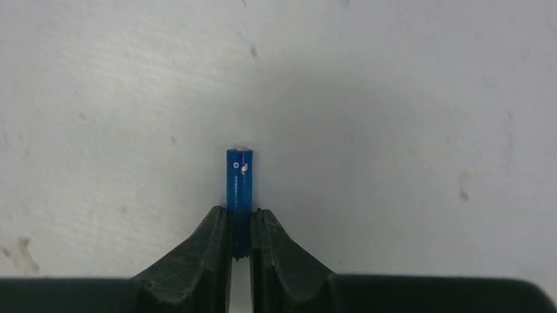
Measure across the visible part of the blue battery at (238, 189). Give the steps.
True size ≈ 4.3 cm
Edge pixels: (238, 259), (239, 148)
Apparent size = √((239 − 238)² + (259 − 148)²) = 111 px
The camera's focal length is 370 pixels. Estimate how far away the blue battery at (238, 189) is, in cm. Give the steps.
Depth = focal length × true size ÷ apparent size = 370 × 4.3 ÷ 111 = 14.3 cm
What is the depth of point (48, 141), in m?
0.142
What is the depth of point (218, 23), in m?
0.137
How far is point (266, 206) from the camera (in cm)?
14.8
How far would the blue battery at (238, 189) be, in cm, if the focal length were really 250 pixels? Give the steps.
Depth = focal length × true size ÷ apparent size = 250 × 4.3 ÷ 111 = 9.7 cm
